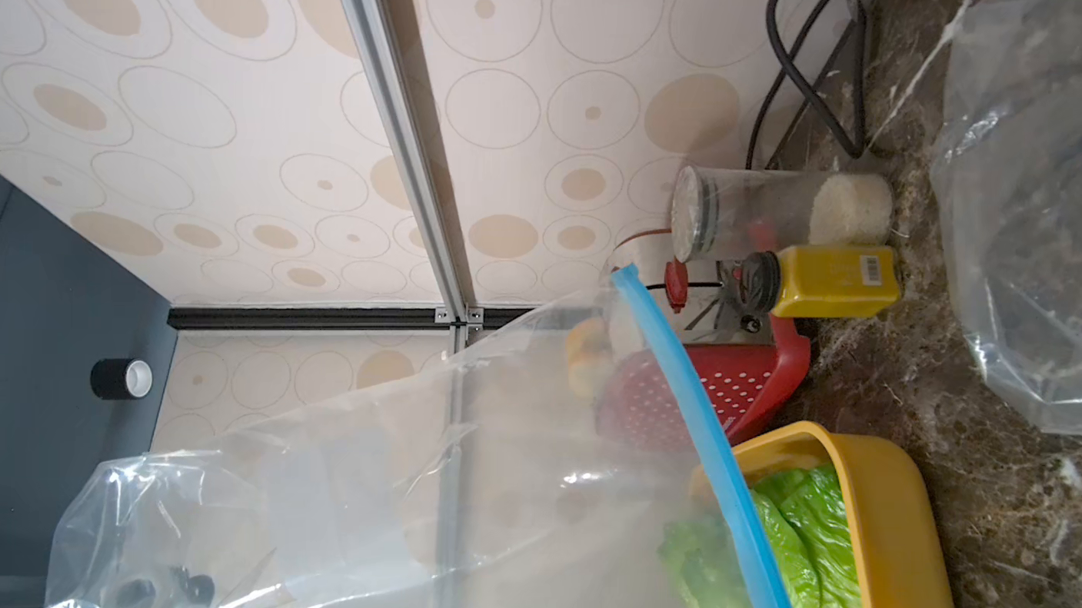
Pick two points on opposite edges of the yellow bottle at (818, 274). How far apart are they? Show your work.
Real span ≈ 5.0 cm
Edge pixels: (818, 247), (818, 317)
Apparent span = 317 − 247 = 70 px
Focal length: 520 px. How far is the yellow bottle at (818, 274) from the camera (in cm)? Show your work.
Depth = focal length × real span / apparent span = 520 × 5.0 / 70 = 37.1 cm
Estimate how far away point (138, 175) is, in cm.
64.3
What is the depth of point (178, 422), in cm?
90.7
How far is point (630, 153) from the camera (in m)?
0.640
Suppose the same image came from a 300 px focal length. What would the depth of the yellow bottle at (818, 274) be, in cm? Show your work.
Depth = focal length × real span / apparent span = 300 × 5.0 / 70 = 21.4 cm
